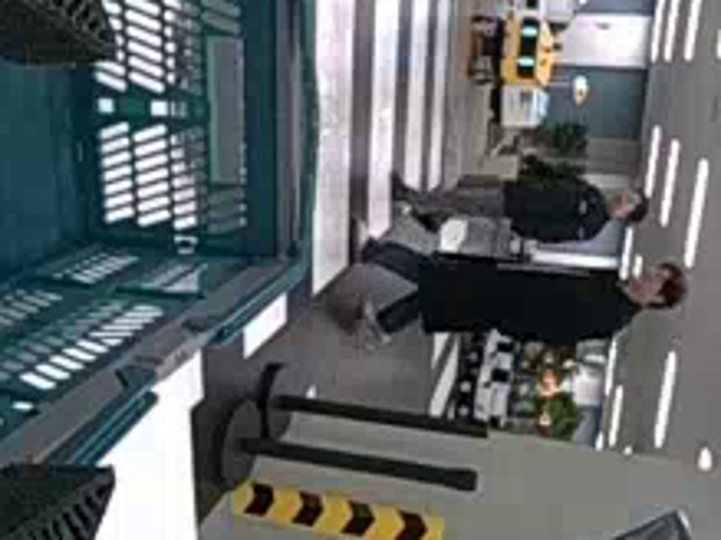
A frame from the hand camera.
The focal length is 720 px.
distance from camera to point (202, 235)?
46.3 cm
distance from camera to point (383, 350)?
492.3 cm
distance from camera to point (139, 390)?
29.3 cm
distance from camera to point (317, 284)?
340.2 cm
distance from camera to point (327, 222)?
343.4 cm
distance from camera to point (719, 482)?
284.4 cm
